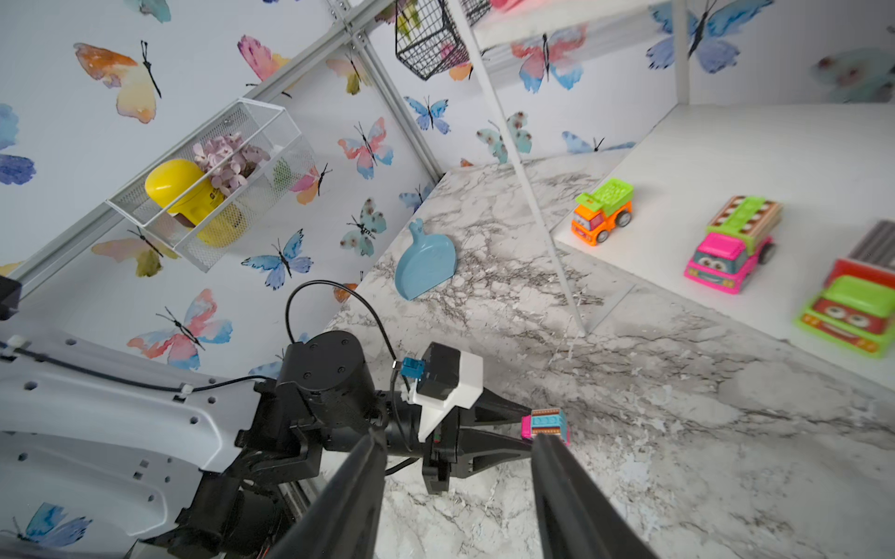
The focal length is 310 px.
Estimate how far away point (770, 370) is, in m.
0.29
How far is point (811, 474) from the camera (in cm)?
24.1
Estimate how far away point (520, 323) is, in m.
0.46
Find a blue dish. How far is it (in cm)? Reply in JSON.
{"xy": [427, 264], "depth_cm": 66.1}
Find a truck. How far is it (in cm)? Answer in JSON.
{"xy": [738, 245], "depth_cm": 18.1}
